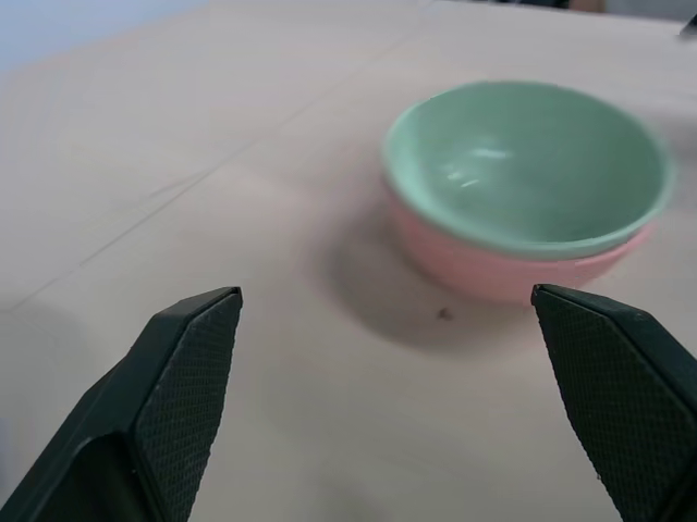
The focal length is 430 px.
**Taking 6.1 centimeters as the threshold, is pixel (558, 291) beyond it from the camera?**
yep

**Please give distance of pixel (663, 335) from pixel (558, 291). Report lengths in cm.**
2.6

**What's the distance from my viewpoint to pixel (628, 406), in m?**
0.068

